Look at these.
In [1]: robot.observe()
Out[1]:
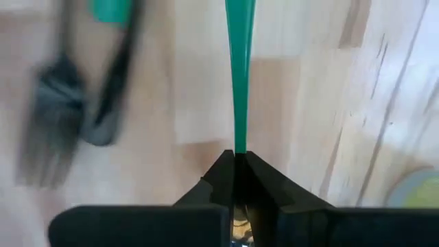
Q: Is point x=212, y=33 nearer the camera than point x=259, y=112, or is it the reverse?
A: Point x=212, y=33
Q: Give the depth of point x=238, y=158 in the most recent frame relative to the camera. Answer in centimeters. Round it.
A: 9 centimetres
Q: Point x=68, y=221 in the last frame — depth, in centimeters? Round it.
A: 3 centimetres
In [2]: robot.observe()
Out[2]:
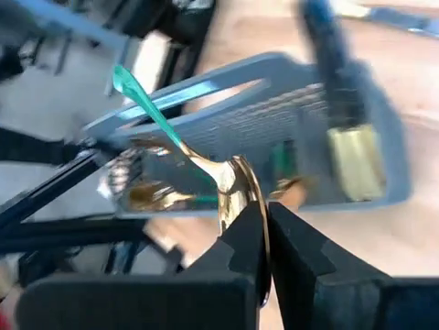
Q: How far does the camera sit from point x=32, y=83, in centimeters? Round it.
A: 307 centimetres
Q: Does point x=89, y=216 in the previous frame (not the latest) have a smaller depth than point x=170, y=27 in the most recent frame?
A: Yes
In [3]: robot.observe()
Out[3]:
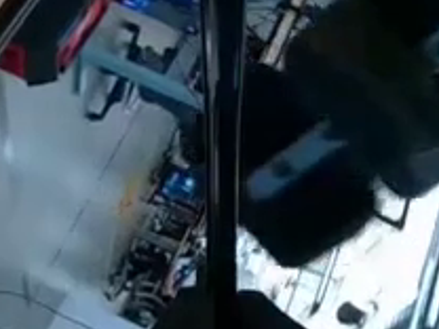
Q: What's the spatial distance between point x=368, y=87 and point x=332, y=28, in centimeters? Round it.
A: 2 centimetres
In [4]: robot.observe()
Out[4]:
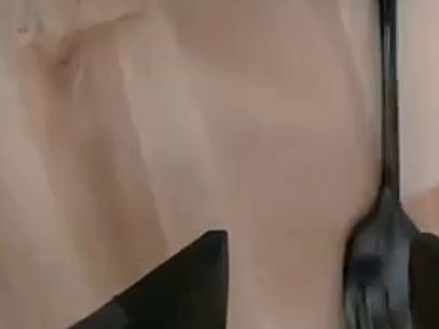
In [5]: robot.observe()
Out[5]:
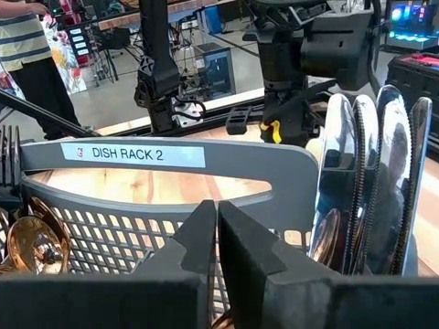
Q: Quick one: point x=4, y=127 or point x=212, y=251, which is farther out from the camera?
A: Point x=4, y=127
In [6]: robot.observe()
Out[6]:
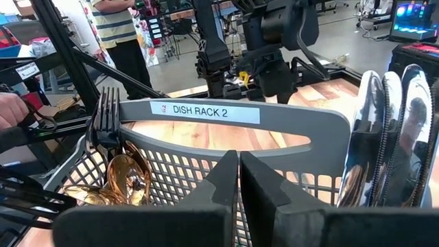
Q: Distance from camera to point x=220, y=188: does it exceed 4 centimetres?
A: Yes
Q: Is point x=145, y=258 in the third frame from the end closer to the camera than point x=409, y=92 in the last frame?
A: No
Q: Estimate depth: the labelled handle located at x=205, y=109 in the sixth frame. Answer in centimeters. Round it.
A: 17 centimetres
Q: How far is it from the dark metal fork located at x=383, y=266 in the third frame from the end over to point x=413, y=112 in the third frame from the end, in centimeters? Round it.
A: 5 centimetres
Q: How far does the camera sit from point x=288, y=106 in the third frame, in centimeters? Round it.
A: 23 centimetres
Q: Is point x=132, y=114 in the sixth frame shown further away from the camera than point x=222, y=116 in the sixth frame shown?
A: Yes
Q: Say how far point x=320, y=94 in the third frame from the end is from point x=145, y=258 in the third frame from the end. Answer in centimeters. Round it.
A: 7 centimetres
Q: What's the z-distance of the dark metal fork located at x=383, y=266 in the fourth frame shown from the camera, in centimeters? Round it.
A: 16 centimetres
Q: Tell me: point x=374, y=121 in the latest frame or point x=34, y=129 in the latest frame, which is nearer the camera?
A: Point x=374, y=121 in the latest frame
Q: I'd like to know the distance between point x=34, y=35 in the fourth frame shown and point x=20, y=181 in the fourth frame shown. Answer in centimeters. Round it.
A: 4 centimetres
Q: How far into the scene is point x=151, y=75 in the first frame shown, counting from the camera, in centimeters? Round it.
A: 13 centimetres
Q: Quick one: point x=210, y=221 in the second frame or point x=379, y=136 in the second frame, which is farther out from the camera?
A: Point x=210, y=221 in the second frame
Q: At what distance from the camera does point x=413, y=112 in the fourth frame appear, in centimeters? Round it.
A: 17 centimetres
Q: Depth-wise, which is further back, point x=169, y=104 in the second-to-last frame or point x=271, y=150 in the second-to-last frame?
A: Point x=169, y=104 in the second-to-last frame
